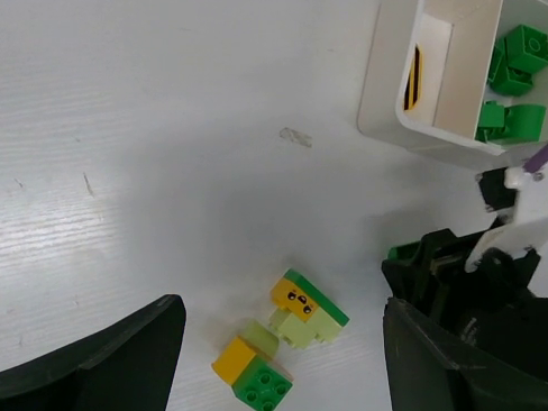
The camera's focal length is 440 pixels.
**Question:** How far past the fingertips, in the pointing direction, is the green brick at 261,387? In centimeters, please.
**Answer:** 5.0

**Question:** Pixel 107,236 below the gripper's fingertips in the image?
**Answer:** no

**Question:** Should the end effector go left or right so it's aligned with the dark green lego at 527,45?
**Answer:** right

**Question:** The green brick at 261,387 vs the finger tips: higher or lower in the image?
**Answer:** lower

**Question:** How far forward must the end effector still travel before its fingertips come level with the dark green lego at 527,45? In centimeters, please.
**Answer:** 32.3

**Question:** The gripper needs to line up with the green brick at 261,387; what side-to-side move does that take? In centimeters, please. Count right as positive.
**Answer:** -1.9

